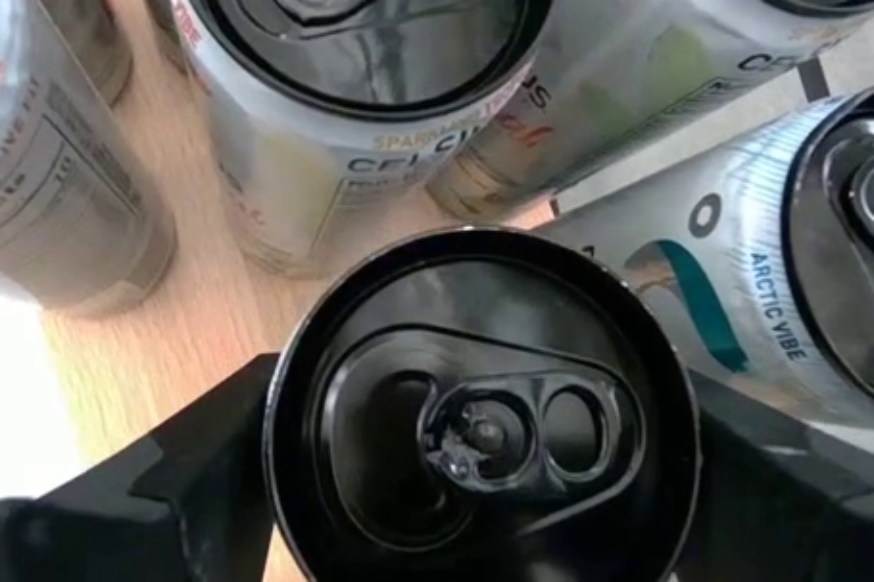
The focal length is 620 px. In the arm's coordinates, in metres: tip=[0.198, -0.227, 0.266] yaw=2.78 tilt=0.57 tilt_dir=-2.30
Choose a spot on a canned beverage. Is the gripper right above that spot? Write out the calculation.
Canned beverage: pixel (481, 431)
Spot straight below the gripper: (450, 394)
Error right in the picture ~ -0.005 m (measured in the arm's xy plane; from this camera angle, the point appears right of the landing spot)
Error up in the picture ~ -0.005 m
Picture right, in the arm's axes = (cos(yaw), sin(yaw)) = (cos(2.78), sin(2.78)) = (-0.935, 0.354)
Picture up, in the arm's axes = (-sin(yaw), cos(yaw)) = (-0.354, -0.935)
Move = error right * picture right + error up * picture up = -0.005 * (-0.935, 0.354) + (-0.005) * (-0.354, -0.935) = (0.006, 0.003) m
Target = tip + move = (0.198, -0.227) + (0.006, 0.003) = (0.204, -0.224) m
Length of the move = sqrt(0.006**2 + 0.003**2) = 0.007 m
Lined up (within 0.02 m)? 0.007 < 0.02, so yes
